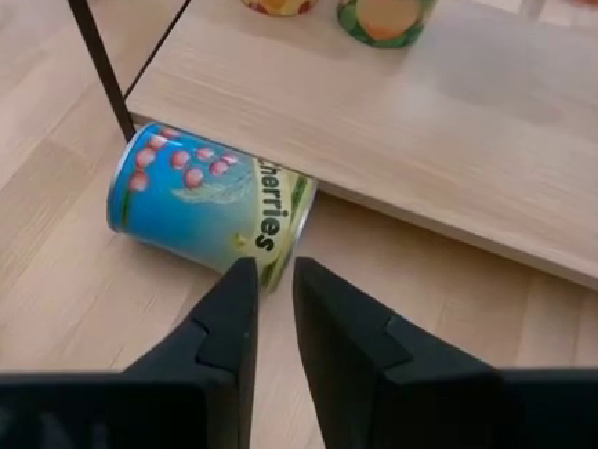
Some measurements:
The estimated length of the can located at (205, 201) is 0.10 metres.
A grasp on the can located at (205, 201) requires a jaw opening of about 0.06 metres.
